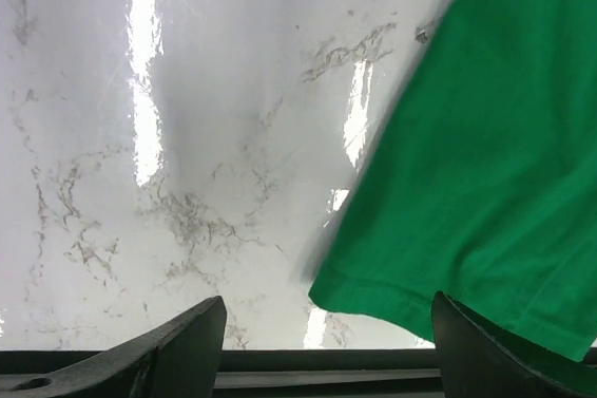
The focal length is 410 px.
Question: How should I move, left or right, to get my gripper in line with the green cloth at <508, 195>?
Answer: The answer is right.

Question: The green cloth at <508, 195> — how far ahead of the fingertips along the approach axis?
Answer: Approx. 7.0 cm.

